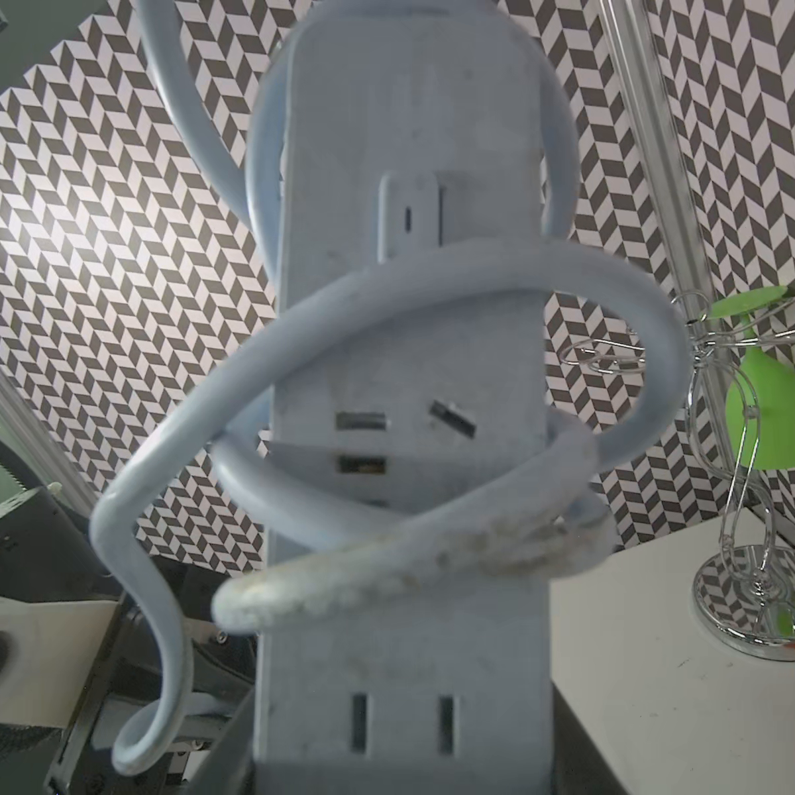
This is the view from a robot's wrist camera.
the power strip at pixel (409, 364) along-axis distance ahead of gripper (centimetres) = 0.7
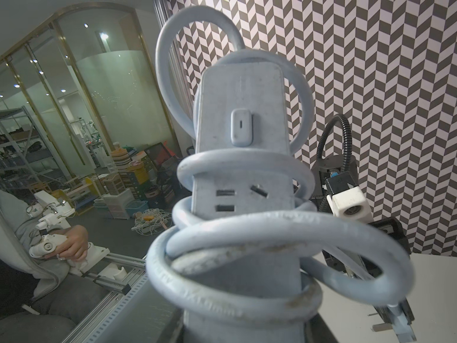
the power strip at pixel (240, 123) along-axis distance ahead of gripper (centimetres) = 2.5
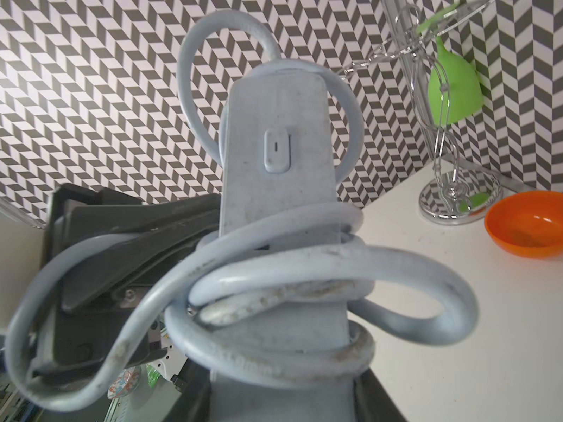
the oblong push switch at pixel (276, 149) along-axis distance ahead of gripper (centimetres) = 2.4
